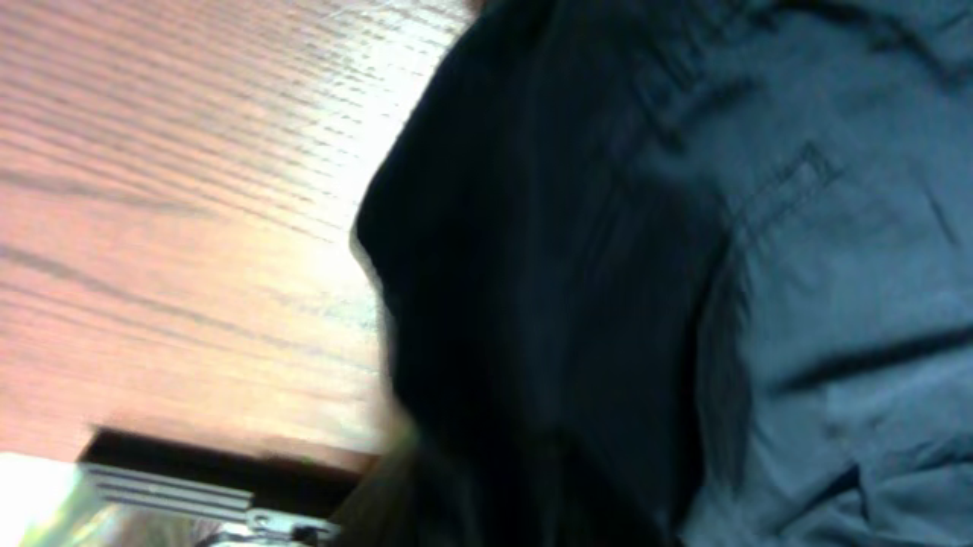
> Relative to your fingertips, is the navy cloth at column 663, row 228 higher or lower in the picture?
In the picture, the navy cloth at column 663, row 228 appears higher than the fingertips.
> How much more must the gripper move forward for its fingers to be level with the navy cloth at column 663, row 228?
That'd be 97 mm.
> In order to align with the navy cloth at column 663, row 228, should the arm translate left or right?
Right, as far as I can tell.
